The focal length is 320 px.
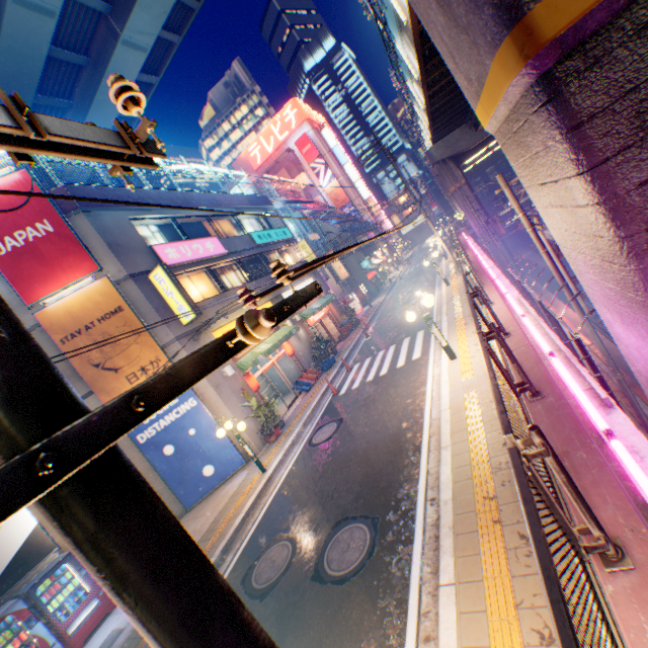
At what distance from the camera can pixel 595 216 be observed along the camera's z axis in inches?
139

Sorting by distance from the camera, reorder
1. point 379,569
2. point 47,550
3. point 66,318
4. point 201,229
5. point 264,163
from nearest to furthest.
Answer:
1. point 379,569
2. point 47,550
3. point 66,318
4. point 201,229
5. point 264,163

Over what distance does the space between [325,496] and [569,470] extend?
19.6 feet

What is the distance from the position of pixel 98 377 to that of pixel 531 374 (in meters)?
13.3

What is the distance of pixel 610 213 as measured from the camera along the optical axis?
10.9 ft

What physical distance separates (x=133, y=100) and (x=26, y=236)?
1435 cm

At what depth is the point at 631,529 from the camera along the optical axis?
2.71 metres

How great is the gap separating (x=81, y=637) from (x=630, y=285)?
1376 cm

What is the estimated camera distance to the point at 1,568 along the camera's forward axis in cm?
833

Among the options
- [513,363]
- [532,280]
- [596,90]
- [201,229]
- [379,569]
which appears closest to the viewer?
[596,90]

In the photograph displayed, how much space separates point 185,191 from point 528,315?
17885mm

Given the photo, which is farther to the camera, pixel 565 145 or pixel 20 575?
pixel 20 575

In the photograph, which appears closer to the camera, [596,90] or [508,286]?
[596,90]

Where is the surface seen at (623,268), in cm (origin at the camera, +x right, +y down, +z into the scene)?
(336, -62, 363)

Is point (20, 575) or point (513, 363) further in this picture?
point (20, 575)

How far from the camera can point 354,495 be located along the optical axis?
7445 mm

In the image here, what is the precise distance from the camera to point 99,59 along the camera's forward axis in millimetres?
20375

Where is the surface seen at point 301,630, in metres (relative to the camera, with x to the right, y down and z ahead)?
(-0.37, 4.93, 5.21)

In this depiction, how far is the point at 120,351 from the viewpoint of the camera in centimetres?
1207

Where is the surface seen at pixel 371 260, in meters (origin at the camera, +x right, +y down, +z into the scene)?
(6.20, -8.33, 42.66)

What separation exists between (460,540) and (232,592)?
16.3ft

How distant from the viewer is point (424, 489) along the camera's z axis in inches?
248

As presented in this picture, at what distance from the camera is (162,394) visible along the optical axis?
0.92 meters
